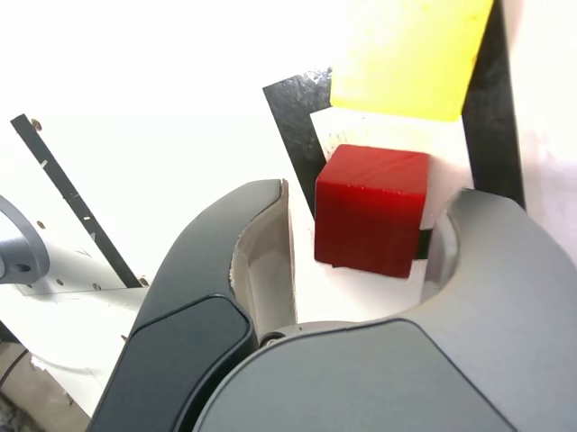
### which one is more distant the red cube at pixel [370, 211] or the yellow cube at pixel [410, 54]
the red cube

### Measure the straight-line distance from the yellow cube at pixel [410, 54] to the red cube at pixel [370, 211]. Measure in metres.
0.053 m

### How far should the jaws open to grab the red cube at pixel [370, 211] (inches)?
1.5 in

